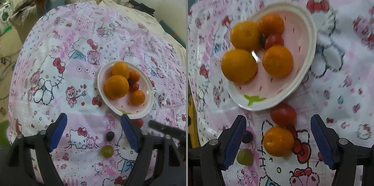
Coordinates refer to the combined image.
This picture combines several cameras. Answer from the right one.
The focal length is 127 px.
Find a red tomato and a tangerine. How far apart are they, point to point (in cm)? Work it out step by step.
Red tomato: at (283, 116), depth ~ 15.8 cm
Tangerine: at (278, 140), depth ~ 15.0 cm
Difference across the image ~ 3.1 cm
Depth difference = 15.8 - 15.0 = 0.8 cm
Distance = sqrt(difference across the image**2 + depth difference**2) = sqrt(3.1**2 + 0.8**2) = 3.2 cm
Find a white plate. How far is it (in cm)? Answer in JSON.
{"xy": [310, 37], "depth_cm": 15.2}
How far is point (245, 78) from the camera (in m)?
0.212
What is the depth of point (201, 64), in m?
0.324
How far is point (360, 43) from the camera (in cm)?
13.0
